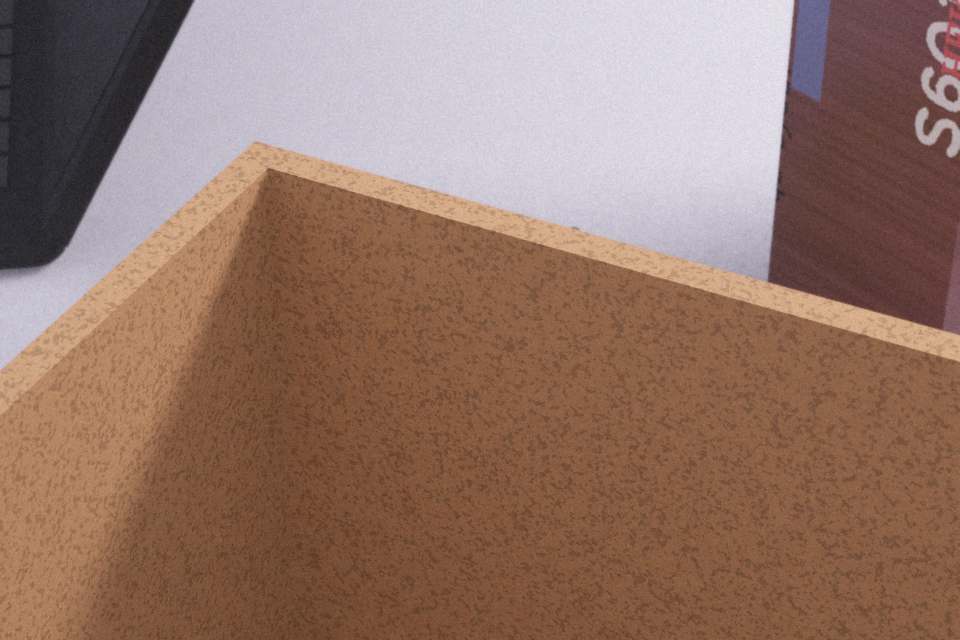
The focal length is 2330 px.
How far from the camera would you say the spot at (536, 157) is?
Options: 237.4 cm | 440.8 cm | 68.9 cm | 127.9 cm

68.9 cm

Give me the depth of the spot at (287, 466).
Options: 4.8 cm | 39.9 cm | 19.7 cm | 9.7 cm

39.9 cm

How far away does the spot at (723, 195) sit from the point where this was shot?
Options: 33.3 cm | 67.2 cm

67.2 cm

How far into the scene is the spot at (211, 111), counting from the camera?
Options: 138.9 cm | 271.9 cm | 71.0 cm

71.0 cm

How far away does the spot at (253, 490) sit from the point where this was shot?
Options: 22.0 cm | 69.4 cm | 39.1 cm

39.1 cm

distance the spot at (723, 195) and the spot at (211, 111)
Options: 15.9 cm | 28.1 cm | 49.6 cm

15.9 cm

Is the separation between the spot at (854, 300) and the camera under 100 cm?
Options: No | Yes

Yes

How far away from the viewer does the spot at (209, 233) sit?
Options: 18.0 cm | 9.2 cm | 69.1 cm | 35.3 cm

35.3 cm

